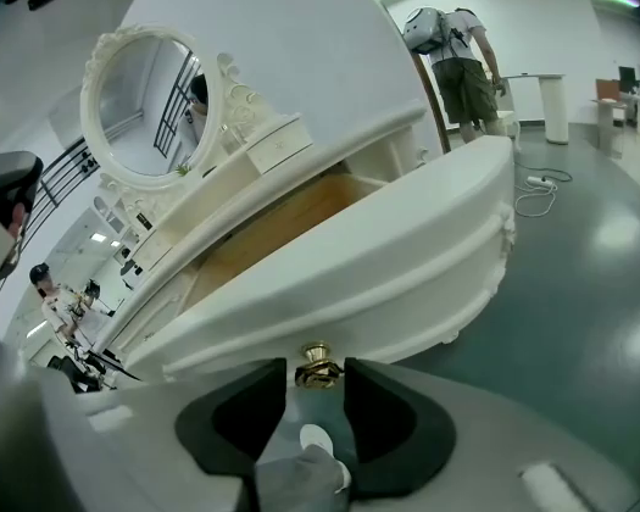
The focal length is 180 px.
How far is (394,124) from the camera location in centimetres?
22.1

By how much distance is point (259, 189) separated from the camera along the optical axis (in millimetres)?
222

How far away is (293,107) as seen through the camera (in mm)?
519

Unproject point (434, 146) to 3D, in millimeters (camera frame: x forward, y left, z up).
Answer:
(572, -421, 406)

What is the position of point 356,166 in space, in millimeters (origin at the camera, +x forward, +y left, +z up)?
(263, -55, 135)

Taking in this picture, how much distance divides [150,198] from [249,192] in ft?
1.890

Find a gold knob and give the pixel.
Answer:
(318, 368)

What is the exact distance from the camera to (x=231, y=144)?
0.447m

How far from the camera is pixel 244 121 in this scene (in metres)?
0.468

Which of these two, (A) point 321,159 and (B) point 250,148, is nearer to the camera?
(A) point 321,159

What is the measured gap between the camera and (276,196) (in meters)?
0.234

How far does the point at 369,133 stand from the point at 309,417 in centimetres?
89.0

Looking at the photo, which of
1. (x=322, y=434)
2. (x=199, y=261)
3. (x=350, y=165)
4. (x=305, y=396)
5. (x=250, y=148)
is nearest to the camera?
(x=350, y=165)

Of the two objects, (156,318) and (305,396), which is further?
(305,396)

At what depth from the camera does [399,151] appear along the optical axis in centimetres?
26.0

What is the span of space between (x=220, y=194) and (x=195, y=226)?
5.56 inches

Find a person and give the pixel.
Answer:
(456, 54)

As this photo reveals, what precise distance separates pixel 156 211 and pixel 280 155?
49.4 cm

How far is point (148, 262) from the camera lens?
1.603ft
